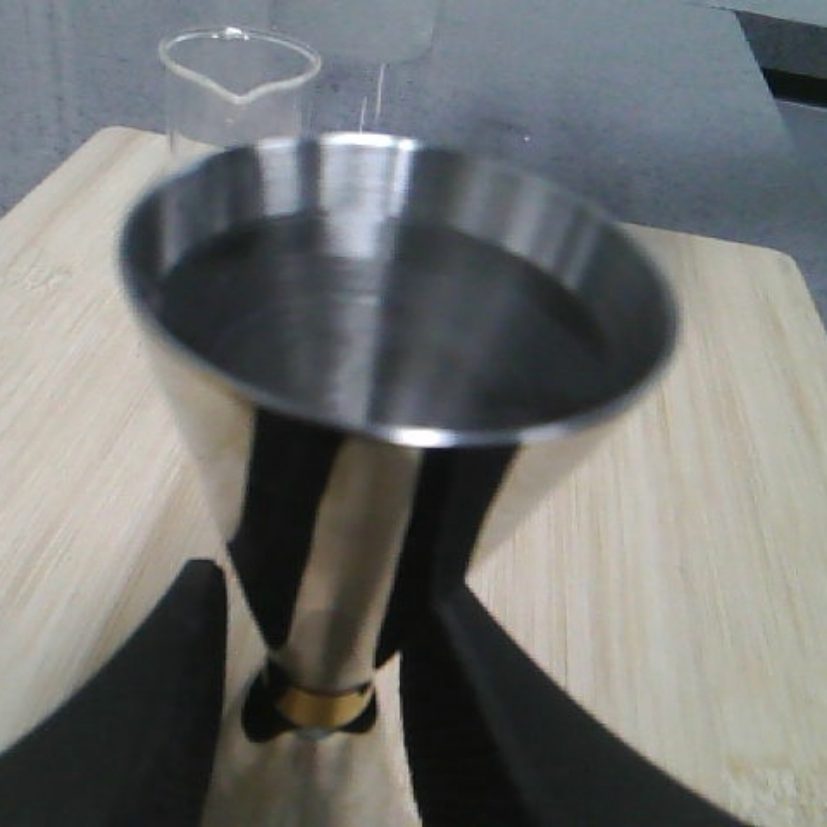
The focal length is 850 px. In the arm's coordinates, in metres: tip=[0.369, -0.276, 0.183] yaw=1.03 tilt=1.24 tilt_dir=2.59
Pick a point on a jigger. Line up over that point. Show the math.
Jigger: at (398, 331)
Going straight down, the gripper lands at: (318, 620)
Offset right in the image: about 0.007 m
Offset up in the image: about 0.010 m
Image right, in the arm's axes = (cos(yaw), sin(yaw)) = (cos(1.03), sin(1.03)) = (0.515, 0.857)
Image up, in the arm's axes = (-sin(yaw), cos(yaw)) = (-0.857, 0.515)
Move = offset right * image right + offset up * image up = 0.007 * (0.515, 0.857) + 0.010 * (-0.857, 0.515) = (-0.005, 0.011) m
Target = tip + move = (0.369, -0.276) + (-0.005, 0.011) = (0.364, -0.265) m
Length of the move = sqrt((-0.005)^2 + 0.011^2) = 0.012 m
Lined up before the move (within 0.02 m)? 0.012 < 0.02, so yes
